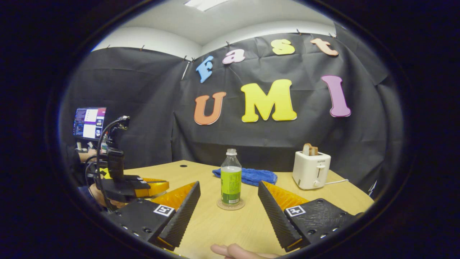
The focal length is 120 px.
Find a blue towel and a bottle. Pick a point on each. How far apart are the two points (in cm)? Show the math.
Blue towel: at (253, 175), depth ≈ 52.7 cm
Bottle: at (230, 167), depth ≈ 29.5 cm
Gap across the image ≈ 17.4 cm
Depth gap = 52.7 - 29.5 = 23.2 cm
Total distance = √(gap across the image² + depth gap²) = √(17.4² + 23.2²) = 29.0 cm
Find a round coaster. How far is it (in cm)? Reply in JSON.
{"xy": [229, 208], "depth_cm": 28.1}
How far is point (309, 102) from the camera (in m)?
0.542
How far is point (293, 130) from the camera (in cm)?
58.4
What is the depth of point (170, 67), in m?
1.249
